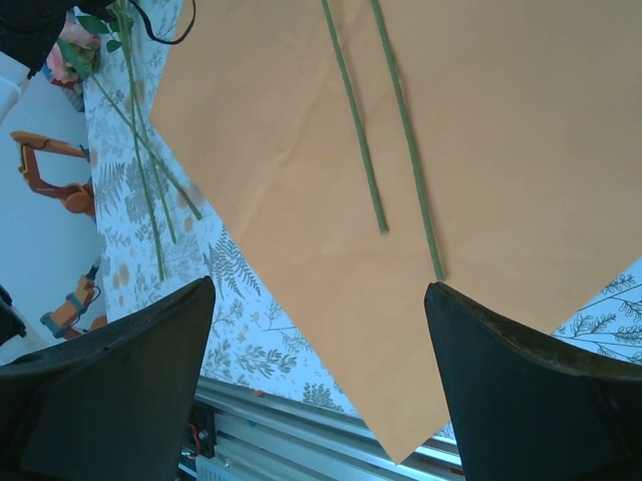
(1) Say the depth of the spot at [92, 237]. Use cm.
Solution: approx. 81.3 centimeters
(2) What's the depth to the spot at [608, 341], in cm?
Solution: approx. 23.6 centimeters
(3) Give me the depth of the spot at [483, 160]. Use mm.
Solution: approx. 278 millimeters
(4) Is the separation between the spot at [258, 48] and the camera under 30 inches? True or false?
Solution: true
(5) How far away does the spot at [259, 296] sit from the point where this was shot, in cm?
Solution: approx. 44.9 centimeters
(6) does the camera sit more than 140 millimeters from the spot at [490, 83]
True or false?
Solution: true
